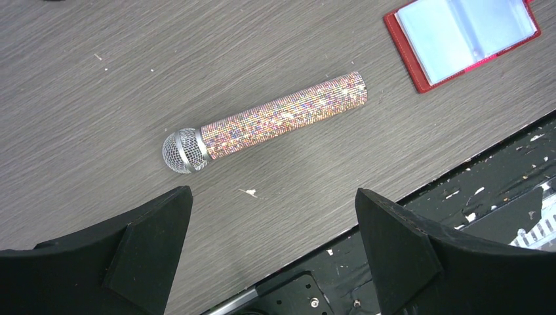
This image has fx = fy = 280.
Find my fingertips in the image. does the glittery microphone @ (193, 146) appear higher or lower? The glittery microphone @ (193, 146) is higher in the image.
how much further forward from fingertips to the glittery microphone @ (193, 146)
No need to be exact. Something like 12 cm.
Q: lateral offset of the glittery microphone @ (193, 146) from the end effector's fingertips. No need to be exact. Approximately 8 cm to the left.
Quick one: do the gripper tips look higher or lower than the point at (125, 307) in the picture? The gripper tips are higher in the picture.
